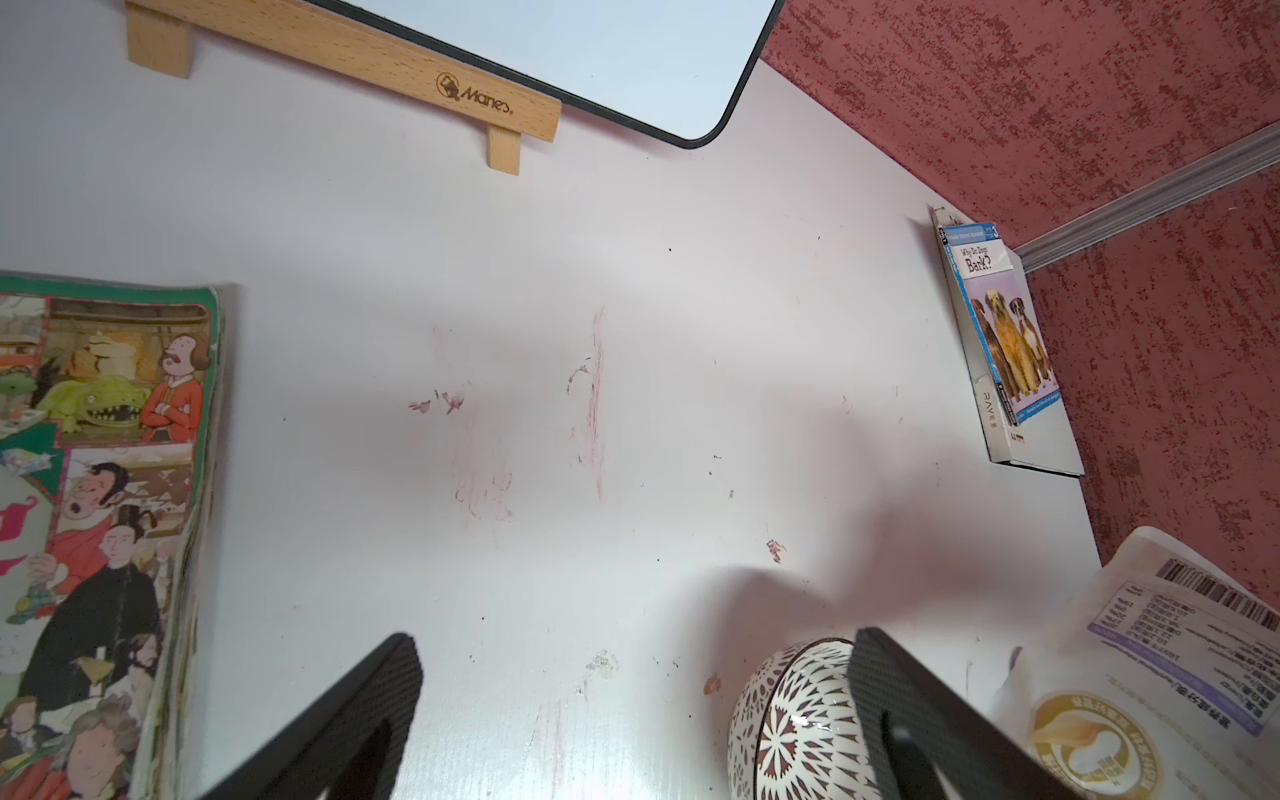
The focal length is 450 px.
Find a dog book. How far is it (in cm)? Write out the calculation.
Position in the image: (1011, 371)
Endpoints: (977, 223), (1037, 468)
Size in the image = sqrt((1037 - 977)^2 + (468 - 223)^2) = 252 px
Real size ≈ 28.9 cm
Distance from the camera = focal length * real size / size in the image = 450 * 28.9 / 252 = 51.6 cm
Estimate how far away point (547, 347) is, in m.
0.27
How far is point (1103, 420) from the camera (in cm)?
65.0
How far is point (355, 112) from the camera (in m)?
0.25
